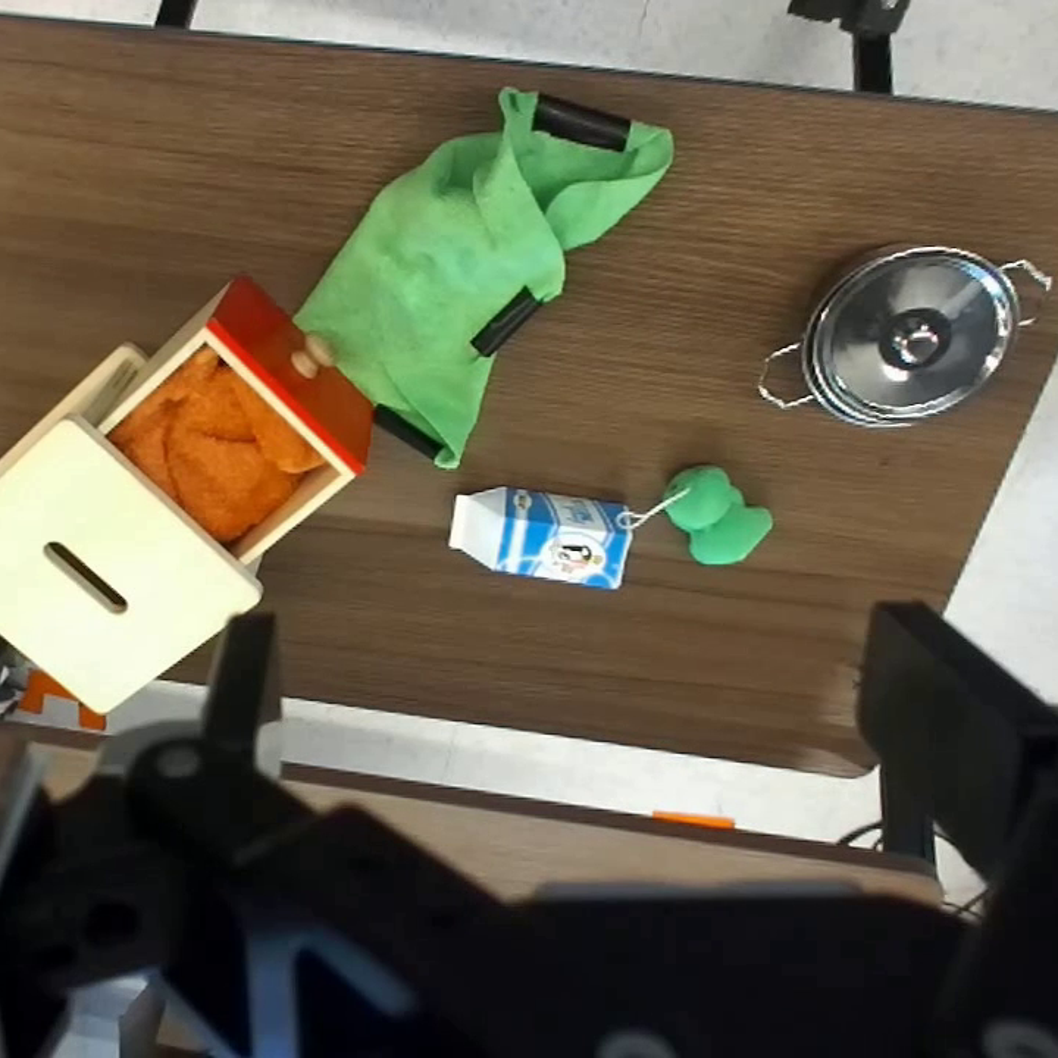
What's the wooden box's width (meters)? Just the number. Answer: 0.176
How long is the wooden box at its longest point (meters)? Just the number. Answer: 0.267
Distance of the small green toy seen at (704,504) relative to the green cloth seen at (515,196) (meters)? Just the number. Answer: 0.228
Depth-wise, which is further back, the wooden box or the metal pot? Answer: wooden box
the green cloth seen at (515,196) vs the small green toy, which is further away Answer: small green toy
